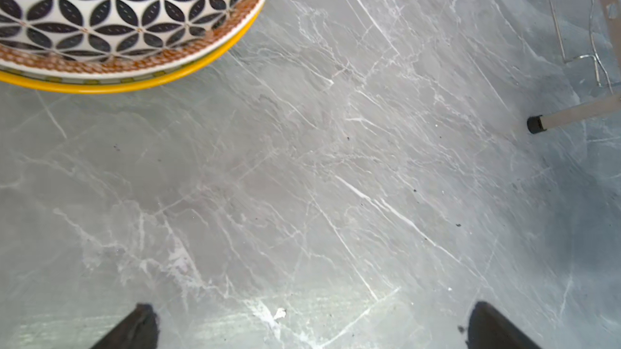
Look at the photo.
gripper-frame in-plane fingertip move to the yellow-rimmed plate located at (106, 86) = 10 cm left, 4 cm up
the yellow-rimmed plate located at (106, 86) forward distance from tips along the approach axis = 9 cm
